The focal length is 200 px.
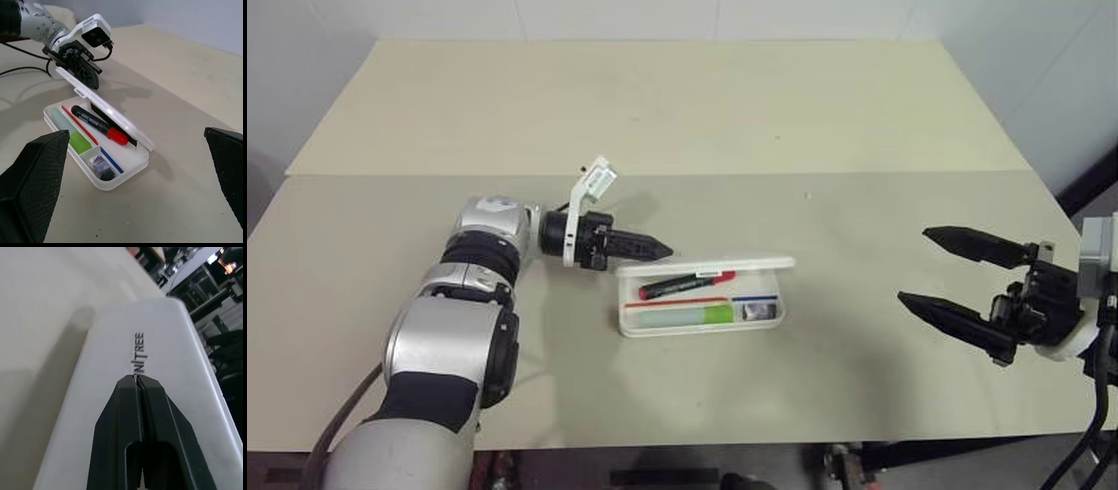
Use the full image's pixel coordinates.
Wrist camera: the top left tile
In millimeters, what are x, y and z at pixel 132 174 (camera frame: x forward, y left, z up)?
(267, -15, -71)

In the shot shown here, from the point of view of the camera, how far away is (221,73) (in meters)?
0.575

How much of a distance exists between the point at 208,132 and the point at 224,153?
0.057 ft

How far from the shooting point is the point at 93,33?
355mm

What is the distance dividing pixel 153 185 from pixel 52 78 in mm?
361

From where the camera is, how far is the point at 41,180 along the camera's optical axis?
69 millimetres

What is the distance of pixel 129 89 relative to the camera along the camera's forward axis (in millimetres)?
470

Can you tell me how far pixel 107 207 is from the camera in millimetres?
234

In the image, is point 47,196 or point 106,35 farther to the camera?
point 106,35

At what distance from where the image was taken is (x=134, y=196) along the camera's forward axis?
0.809 ft

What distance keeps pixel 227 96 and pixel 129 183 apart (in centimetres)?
34.7

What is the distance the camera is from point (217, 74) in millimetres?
571

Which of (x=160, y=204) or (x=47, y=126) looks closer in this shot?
(x=160, y=204)

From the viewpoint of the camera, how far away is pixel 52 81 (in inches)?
18.76

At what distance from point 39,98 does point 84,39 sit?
15.4 cm

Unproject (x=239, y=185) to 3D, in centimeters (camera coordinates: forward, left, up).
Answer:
(7.4, -4.4, -2.4)

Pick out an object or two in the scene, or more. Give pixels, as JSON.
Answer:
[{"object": "pale green marker", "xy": [71, 134]}, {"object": "black cable", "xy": [7, 71]}]
